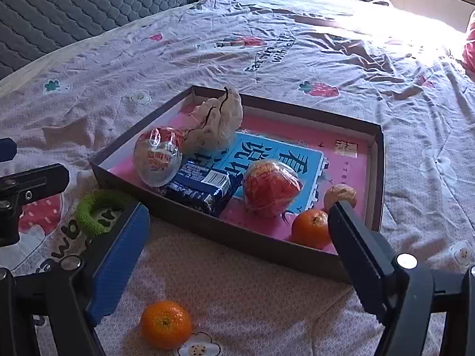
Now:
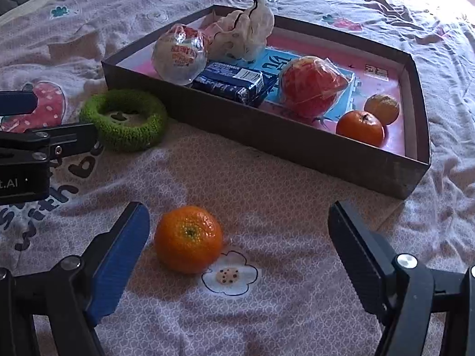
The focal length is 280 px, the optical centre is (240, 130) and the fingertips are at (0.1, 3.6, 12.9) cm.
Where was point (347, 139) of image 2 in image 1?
[296, 245]
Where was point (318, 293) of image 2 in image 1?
out of view
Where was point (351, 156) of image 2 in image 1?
[301, 256]
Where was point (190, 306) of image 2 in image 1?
out of view
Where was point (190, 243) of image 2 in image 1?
[165, 331]
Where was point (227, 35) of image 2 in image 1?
[199, 132]
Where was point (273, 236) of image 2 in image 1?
[232, 322]
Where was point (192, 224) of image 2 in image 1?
[166, 316]
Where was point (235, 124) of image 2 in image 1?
[204, 227]
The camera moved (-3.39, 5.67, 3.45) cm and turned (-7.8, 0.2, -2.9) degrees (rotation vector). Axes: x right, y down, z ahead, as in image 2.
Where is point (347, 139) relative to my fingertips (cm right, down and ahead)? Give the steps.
Same point in image 1: (296, 245)
Lens distortion: too large to triangulate
Depth by eye ≈ 17.7 cm
Right of the camera ≈ 7.1 cm
Down from the camera ≈ 0.6 cm
Offset = (right, down, depth) − fingertips = (7.1, 0.6, 17.7) − (0.1, 3.6, 12.9) = (7.0, -3.0, 4.8) cm
If I closed now, would that point be between the fingertips? no
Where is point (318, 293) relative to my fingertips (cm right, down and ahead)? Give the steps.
Same point in image 1: out of view, so can't triangulate
Depth by eye ≈ 13.4 cm
Right of the camera ≈ 4.4 cm
Down from the camera ≈ 9.2 cm
Offset = (right, down, depth) − fingertips = (4.4, 9.2, 13.4) − (0.1, 3.6, 12.9) = (4.3, 5.6, 0.5) cm
If I closed now, would that point be between the fingertips? no
